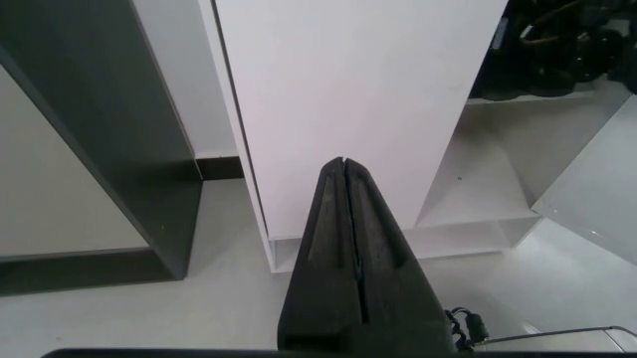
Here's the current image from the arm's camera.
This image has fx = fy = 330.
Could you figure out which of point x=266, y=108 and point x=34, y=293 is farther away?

When point x=266, y=108 and point x=34, y=293 are compared by camera distance, the farther is point x=34, y=293.

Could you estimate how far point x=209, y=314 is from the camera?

Point x=209, y=314 appears at a camera distance of 57.4 cm.

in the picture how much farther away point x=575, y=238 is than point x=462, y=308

Relative to point x=462, y=308, point x=575, y=238 is further back by 9.5 cm.

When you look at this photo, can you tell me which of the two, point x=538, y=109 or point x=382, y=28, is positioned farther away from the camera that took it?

Between point x=538, y=109 and point x=382, y=28, the greater distance from the camera belongs to point x=538, y=109.

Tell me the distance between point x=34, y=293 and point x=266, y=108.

The direct distance between point x=34, y=293 and point x=266, y=108 works out to 59.6 cm.

